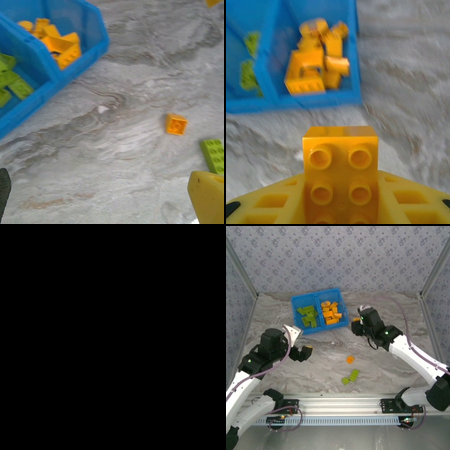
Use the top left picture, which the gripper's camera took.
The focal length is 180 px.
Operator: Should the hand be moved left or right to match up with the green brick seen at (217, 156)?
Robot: Pretty sure it's right.
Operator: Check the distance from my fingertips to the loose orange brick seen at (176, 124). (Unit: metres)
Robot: Looks like 0.314 m.
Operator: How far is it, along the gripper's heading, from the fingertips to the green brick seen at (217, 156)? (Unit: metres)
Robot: 0.196 m ahead.
